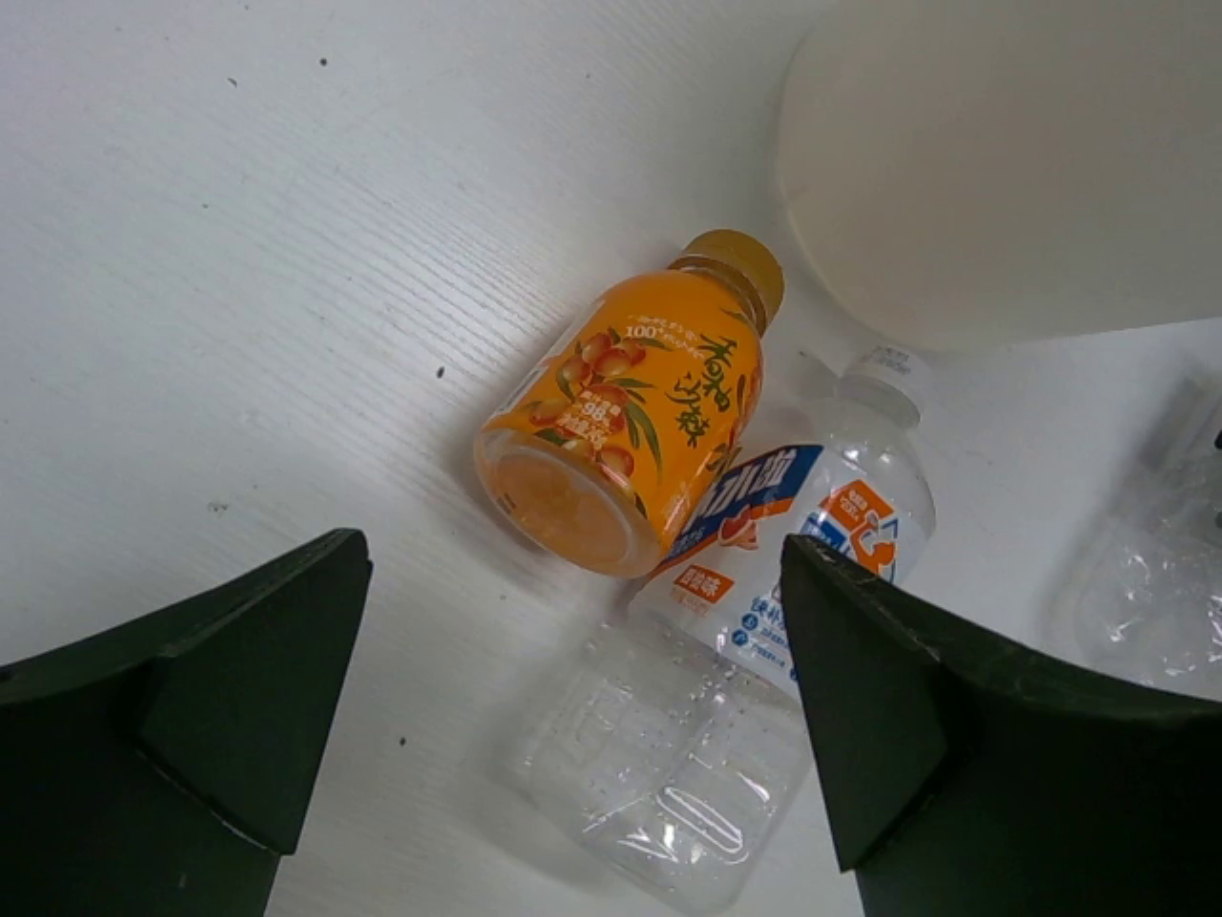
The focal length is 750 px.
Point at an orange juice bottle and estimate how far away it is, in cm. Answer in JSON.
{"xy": [604, 449], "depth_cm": 18.9}
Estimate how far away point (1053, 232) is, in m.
0.21
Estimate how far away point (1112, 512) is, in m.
0.37
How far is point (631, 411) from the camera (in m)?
0.19
